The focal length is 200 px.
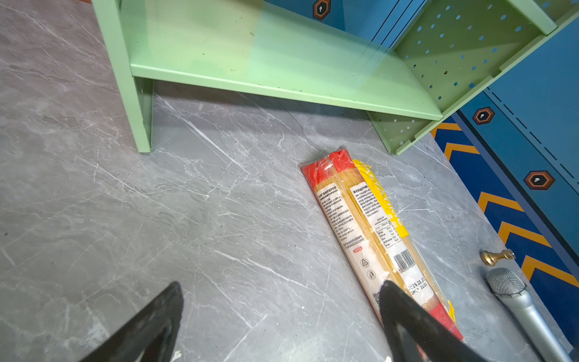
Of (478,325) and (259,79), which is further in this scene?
(478,325)

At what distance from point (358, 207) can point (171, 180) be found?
26.3 cm

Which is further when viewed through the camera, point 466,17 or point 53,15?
point 466,17

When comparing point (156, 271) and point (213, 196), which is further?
point (213, 196)

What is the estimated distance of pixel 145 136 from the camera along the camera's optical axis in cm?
22.9

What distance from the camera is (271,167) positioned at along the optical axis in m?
0.332

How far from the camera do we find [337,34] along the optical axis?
373 millimetres

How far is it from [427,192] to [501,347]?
268 mm

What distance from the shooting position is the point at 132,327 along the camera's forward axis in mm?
66

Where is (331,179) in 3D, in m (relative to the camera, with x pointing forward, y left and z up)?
(0.325, -0.079, -0.002)

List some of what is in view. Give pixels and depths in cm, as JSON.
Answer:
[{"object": "yellow-ended packet", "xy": [375, 204], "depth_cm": 30.9}, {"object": "red-ended packet", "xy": [341, 213], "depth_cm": 30.5}, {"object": "silver microphone", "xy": [516, 298], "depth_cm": 35.4}]

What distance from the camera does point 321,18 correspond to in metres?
0.491

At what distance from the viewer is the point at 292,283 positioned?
0.257m

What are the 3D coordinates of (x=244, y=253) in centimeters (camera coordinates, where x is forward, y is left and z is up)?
(25.2, 4.7, -8.9)

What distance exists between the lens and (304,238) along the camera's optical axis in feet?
0.962

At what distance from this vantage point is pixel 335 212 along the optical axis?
30.8cm

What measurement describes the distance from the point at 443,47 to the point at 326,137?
26.5cm

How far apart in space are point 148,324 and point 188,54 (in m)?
0.208
